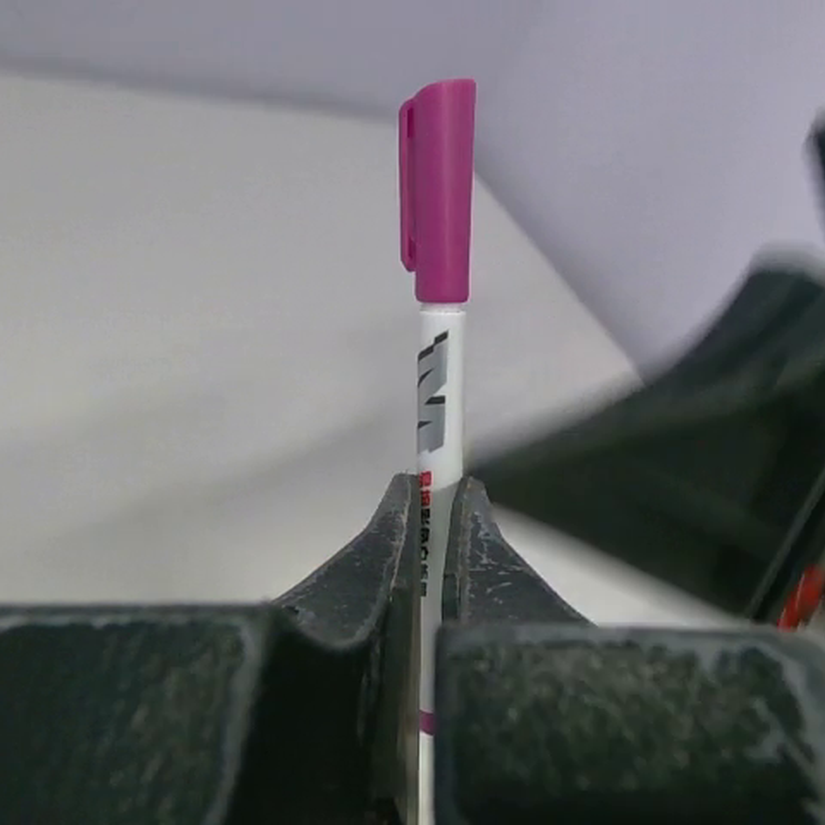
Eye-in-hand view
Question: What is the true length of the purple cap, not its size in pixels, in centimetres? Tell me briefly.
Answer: That's around 3.8 cm.

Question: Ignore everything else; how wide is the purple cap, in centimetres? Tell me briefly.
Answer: About 1.4 cm, judging by the image.

